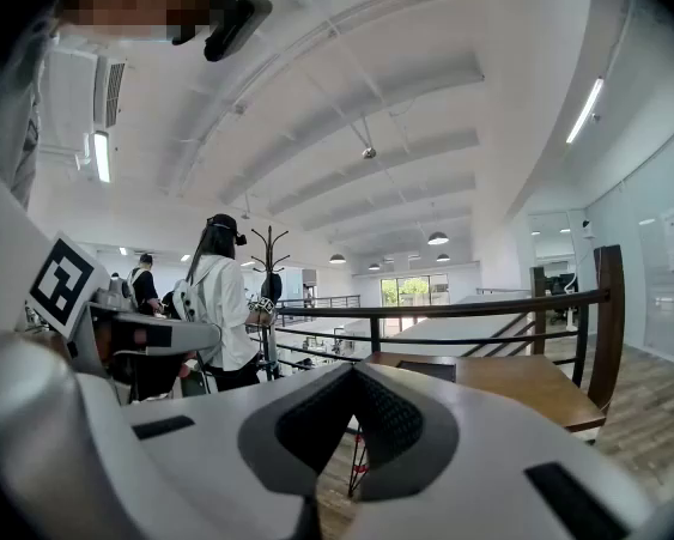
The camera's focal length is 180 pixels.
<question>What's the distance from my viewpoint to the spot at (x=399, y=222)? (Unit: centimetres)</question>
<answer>The estimated depth of the spot at (x=399, y=222) from the camera is 606.1 cm.</answer>
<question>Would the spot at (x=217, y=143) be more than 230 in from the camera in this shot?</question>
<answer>No.</answer>
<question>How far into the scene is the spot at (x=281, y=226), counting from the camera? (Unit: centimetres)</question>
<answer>The spot at (x=281, y=226) sits 631.8 cm from the camera.</answer>
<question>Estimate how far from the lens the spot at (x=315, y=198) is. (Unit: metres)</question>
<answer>The depth of the spot at (x=315, y=198) is 4.969 m.</answer>
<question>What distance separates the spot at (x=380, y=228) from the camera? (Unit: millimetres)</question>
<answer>The distance from the camera to the spot at (x=380, y=228) is 6416 mm.</answer>
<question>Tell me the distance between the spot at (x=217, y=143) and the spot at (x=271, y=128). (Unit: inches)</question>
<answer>The spot at (x=217, y=143) and the spot at (x=271, y=128) sit about 41.4 in from each other.</answer>
